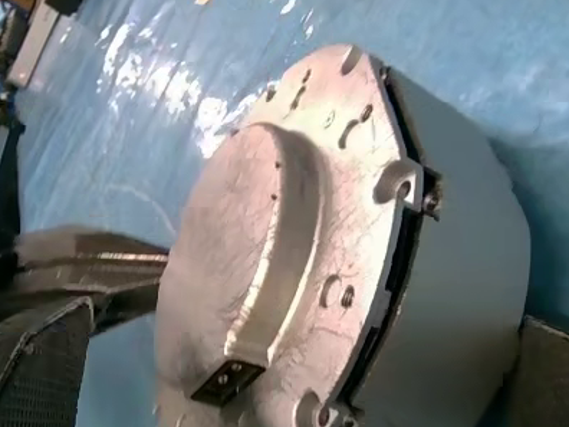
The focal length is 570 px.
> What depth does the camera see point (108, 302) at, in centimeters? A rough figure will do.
Around 15 cm
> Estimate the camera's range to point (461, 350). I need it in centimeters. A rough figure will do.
Around 9 cm
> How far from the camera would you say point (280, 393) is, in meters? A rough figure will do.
Around 0.09 m
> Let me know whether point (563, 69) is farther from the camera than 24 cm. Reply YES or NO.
NO
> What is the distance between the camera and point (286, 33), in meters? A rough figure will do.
Around 0.25 m
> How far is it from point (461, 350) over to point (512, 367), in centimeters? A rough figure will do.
Around 1 cm
